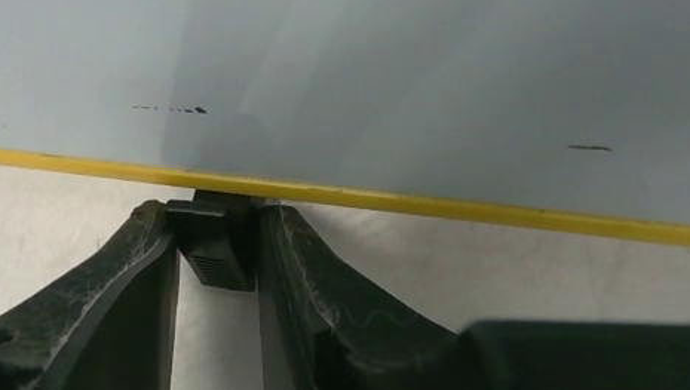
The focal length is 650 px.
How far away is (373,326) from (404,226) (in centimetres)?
7.6

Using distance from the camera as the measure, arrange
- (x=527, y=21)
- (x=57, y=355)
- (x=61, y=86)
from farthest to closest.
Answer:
(x=61, y=86) → (x=527, y=21) → (x=57, y=355)

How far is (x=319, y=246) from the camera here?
0.113 m

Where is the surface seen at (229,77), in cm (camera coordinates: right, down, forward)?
(-2.1, -2.1, 11.2)

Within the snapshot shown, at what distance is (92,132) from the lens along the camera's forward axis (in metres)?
0.135

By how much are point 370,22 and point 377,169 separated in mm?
48

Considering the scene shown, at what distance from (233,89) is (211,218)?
0.030 metres

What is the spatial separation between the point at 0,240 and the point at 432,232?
4.43 inches

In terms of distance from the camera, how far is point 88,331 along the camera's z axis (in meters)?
0.070

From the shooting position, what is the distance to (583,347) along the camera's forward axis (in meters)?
0.036

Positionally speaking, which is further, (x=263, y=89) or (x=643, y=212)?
(x=643, y=212)

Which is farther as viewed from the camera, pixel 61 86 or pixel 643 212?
pixel 643 212

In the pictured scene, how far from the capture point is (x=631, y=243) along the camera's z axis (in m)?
0.151

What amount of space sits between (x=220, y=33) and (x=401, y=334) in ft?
0.180

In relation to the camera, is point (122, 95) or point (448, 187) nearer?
point (122, 95)

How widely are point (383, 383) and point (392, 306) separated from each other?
4.4 centimetres

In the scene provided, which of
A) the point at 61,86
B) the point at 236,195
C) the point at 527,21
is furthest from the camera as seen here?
the point at 236,195

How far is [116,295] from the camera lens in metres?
0.084

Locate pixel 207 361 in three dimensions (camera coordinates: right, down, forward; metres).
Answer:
(-0.033, 0.039, 0.154)

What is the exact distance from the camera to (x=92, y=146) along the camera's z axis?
14.0 centimetres

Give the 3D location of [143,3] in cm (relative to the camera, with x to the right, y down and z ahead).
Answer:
(-3.1, -3.0, 9.5)

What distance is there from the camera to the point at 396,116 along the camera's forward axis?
4.77 inches

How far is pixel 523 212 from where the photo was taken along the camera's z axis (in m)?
0.151
